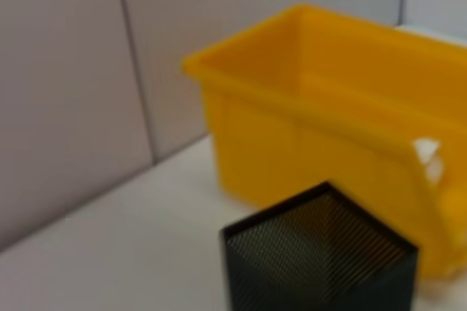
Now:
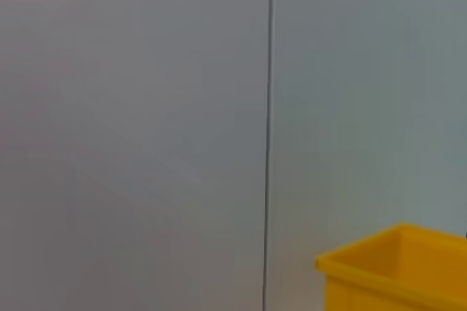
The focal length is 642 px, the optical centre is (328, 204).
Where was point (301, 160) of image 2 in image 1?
out of view
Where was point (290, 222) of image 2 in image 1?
[162, 10]
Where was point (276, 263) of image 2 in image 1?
[152, 59]
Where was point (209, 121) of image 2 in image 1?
out of view
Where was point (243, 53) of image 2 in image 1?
out of view
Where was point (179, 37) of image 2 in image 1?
out of view
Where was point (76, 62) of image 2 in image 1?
out of view
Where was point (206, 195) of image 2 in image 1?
out of view
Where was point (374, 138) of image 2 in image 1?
out of view
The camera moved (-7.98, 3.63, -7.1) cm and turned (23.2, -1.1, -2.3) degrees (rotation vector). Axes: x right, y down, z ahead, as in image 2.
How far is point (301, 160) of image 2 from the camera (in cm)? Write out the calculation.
Match in image 1: out of view, so can't triangulate
Depth by eye: about 58.1 cm
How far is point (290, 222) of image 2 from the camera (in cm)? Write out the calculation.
Match in image 1: (162, 10)
Lens distortion: small
With the camera's turn undone = (162, 10) rotated by (-23.2, 1.1, 2.3) degrees = (184, 270)
Disparity in x = 184 - 290 = -106 px
Pixels from centre = 184 - 328 = -144 px
Depth = (focal length * move right - pixels from centre * move ahead) / disparity = (642 * (-7.98) - (-144) * (-7.1)) / (-106) = (-5123.16 - 1022.4) / (-106) = -6145.56 / (-106) = 58.0 cm
